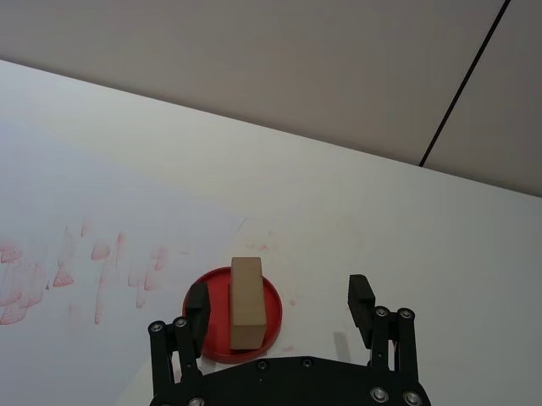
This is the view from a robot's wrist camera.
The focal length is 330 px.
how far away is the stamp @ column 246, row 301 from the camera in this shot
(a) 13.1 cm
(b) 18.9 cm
(b) 18.9 cm
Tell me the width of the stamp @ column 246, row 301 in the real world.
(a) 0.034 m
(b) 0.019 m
(b) 0.019 m
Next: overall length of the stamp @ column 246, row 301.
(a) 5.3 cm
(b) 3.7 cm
(a) 5.3 cm
